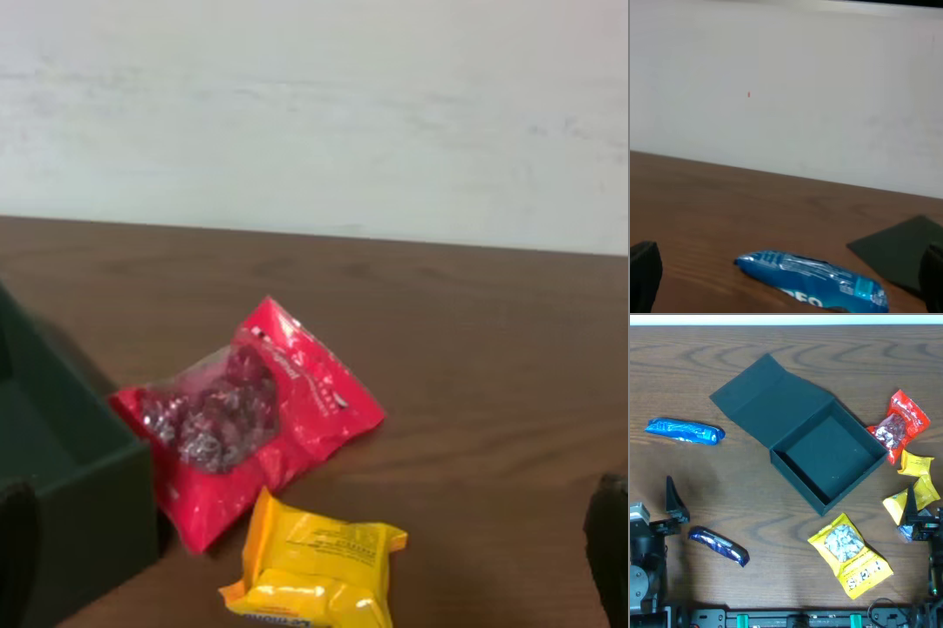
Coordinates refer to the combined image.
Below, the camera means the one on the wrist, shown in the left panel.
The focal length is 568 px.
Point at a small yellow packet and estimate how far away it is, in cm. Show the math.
Pixel: (318, 558)
Endpoints: (243, 550), (388, 589)
Apparent span = sqrt((388 - 243)^2 + (589 - 550)^2) = 150 px
Actual span ≈ 6.7 cm
Depth = focal length * actual span / apparent span = 568 * 6.7 / 150 = 25.4 cm
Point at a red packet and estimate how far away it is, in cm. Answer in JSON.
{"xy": [246, 415], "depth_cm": 31.1}
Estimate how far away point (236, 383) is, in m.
0.323
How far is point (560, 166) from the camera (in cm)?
59.8
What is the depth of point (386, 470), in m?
0.334
